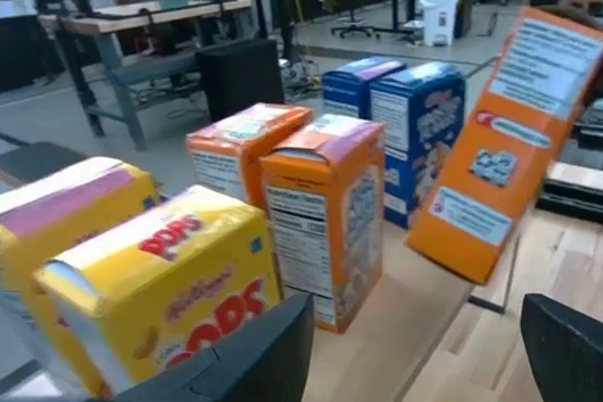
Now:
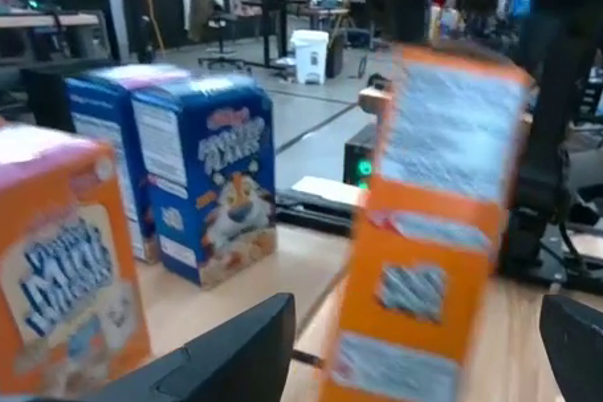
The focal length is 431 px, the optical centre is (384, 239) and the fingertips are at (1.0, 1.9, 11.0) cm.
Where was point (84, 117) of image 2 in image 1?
[331, 102]
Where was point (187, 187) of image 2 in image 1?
[408, 153]
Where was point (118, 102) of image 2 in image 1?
[360, 90]
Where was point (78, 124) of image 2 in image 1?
[325, 107]
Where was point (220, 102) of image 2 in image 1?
[435, 87]
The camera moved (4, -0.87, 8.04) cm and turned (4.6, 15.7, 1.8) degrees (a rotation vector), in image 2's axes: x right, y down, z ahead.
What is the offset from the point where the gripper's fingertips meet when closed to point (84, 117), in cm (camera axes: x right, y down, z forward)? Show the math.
Match in image 1: (331, 102)
Lens distortion: small
With the camera's turn undone = (331, 102) rotated by (-4.6, -15.7, -1.8) degrees = (202, 134)
Shift in x = 202 − 84 = 118 px
Pixels from centre = 202 − 384 = -182 px
Depth = (focal length × move right − pixels from centre × move ahead) ÷ shift = (431 × 4 − (-182) × 8.04) ÷ 118 = (1724 − (-1463.28)) ÷ 118 = 3187.28 ÷ 118 = 27.0 cm
Right of the camera ≈ -19.1 cm
Down from the camera ≈ -7.7 cm
Offset = (right, down, depth) − fingertips = (-19.1, -7.7, 27.0) − (1.0, 1.9, 11.0) = (-20.1, -9.6, 16.0) cm
Between the fingers? no
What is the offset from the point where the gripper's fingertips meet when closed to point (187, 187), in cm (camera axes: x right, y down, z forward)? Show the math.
Match in image 1: (408, 153)
Lens distortion: small
With the camera's turn undone = (408, 153) rotated by (-4.6, -15.7, -1.8) degrees = (287, 188)
Shift in x = 287 − 187 = 100 px
Pixels from centre = 287 − 384 = -97 px
Depth = (focal length × move right − pixels from centre × move ahead) ÷ shift = (431 × 4 − (-97) × 8.04) ÷ 100 = (1724 − (-779.88)) ÷ 100 = 2503.88 ÷ 100 = 25.0 cm
Right of the camera = (x − centre x) × depth ÷ focal length = (187 − 384) × 25.0 ÷ 431 = -11.4 cm
Down from the camera = (y − centre y) × depth ÷ focal length = (187 − 239) × 25.0 ÷ 431 = -3.0 cm
Offset = (right, down, depth) − fingertips = (-11.4, -3.0, 25.0) − (1.0, 1.9, 11.0) = (-12.4, -4.9, 14.0) cm
Between the fingers? no
